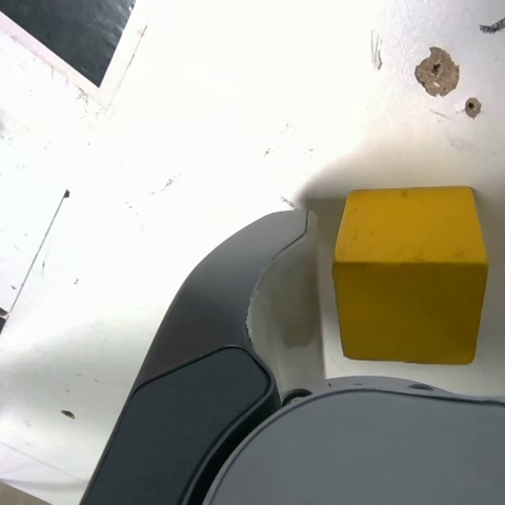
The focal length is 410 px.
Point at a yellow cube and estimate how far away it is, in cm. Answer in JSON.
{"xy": [410, 267], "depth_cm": 10.6}
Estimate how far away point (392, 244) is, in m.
0.112
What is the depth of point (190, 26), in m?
0.119
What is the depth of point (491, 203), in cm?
13.4
